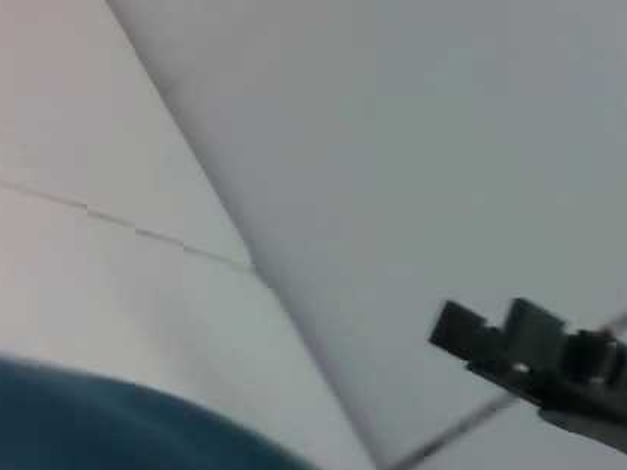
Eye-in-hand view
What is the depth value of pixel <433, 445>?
695 millimetres

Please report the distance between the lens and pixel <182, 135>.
811 millimetres

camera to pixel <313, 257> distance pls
758 millimetres

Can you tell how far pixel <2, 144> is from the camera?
499 millimetres

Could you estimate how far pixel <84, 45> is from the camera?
733 millimetres

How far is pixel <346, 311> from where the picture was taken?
740 millimetres

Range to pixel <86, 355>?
433 millimetres

